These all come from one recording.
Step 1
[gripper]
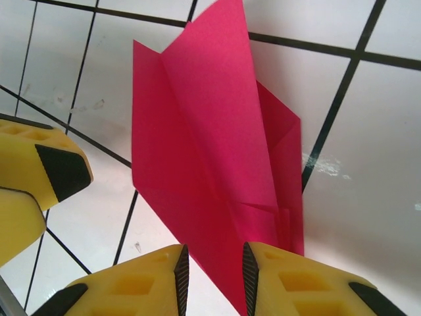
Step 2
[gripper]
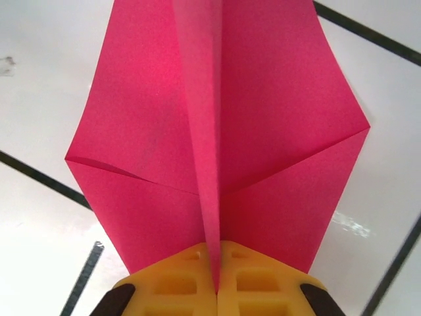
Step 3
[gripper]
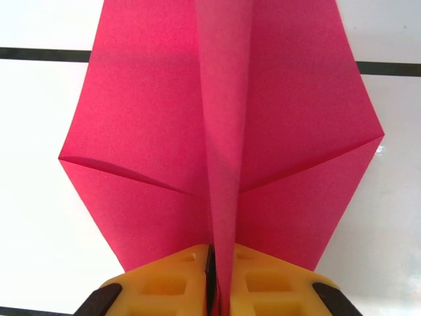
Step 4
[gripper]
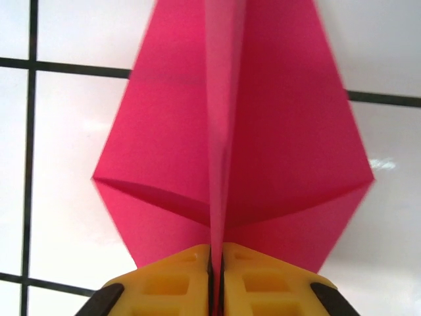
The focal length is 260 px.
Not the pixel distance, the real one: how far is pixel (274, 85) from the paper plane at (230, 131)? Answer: Approximately 2.4 cm
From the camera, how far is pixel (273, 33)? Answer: Approximately 9.7 cm
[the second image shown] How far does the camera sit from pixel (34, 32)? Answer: Approximately 9.5 cm
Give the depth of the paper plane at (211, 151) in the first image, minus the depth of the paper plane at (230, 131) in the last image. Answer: 3.7 cm
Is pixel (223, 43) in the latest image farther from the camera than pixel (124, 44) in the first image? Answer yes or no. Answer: No
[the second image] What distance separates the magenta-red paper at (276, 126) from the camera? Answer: Approximately 9.1 cm
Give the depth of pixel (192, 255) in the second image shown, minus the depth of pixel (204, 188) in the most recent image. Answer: -2.6 cm
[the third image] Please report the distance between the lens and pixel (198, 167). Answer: Approximately 9.1 cm
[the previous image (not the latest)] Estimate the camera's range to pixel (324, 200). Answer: Approximately 8.9 cm
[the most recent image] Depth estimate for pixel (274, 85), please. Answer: Approximately 9.9 cm
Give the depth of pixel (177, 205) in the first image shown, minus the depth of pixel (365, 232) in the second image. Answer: 3.2 cm
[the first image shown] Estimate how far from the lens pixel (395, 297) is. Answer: Approximately 10.6 cm
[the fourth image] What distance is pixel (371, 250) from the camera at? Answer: Approximately 10.3 cm
